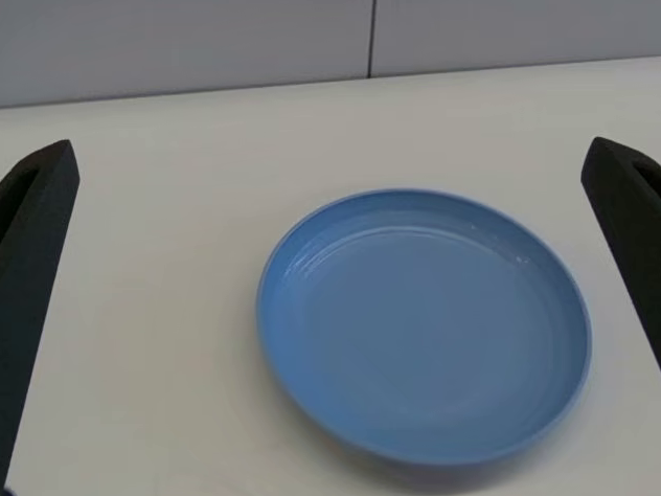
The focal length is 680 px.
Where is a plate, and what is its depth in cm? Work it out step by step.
Pixel: (425, 325)
Endpoints: (257, 312), (590, 343)
Apparent size = √((590 - 257)² + (343 - 312)²) = 334 px
Real size ≈ 19.6 cm
Distance = focal length × real size / apparent size = 680 × 19.6 / 334 = 39.9 cm
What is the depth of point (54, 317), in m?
0.44
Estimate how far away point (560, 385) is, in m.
0.38
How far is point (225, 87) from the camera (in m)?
0.62
